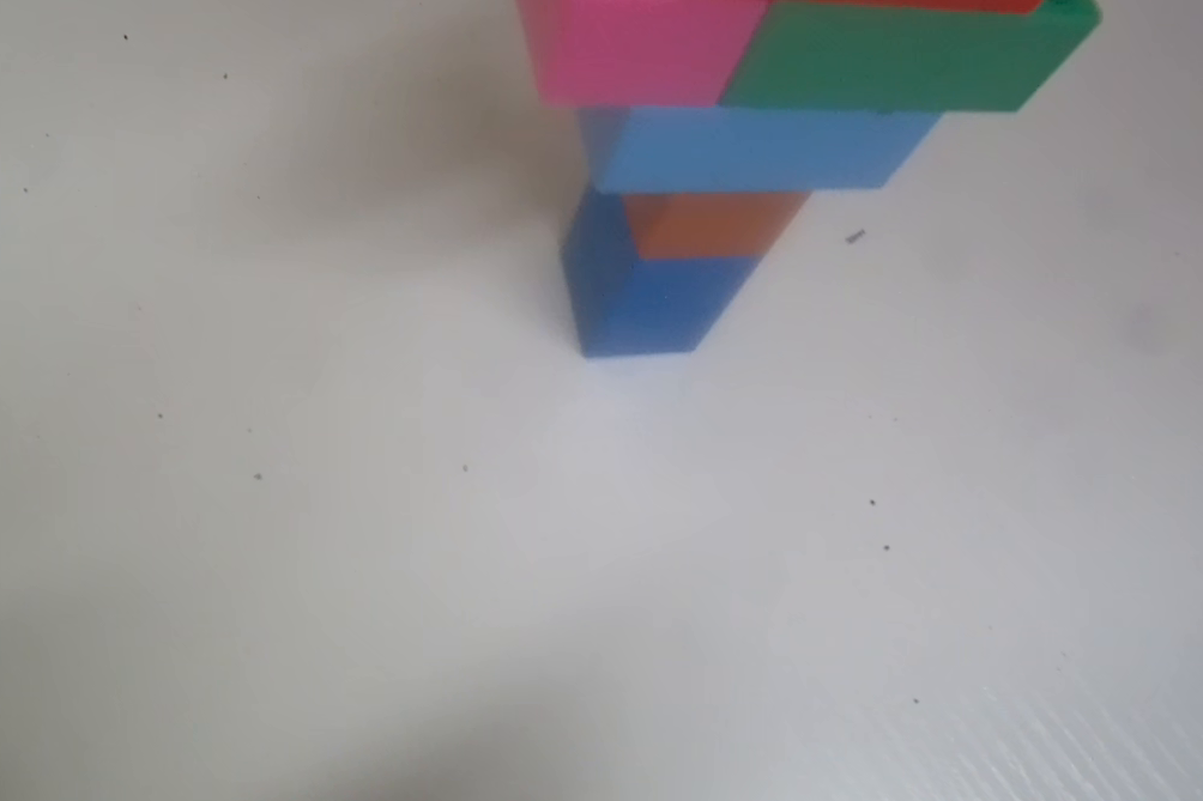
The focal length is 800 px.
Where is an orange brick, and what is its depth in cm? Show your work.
Position in the image: (687, 225)
Endpoints: (631, 227), (789, 223)
Size in pixels = sqrt((789 - 631)**2 + (227 - 223)**2) = 158 px
Real size ~ 3.3 cm
Distance = focal length * real size / size in pixels = 800 * 3.3 / 158 = 16.7 cm
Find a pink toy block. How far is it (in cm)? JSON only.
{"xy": [632, 41], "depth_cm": 11.4}
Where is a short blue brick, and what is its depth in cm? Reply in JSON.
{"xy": [656, 151], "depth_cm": 13.5}
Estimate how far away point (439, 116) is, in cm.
21.5
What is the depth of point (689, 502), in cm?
19.0
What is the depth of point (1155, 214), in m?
0.260
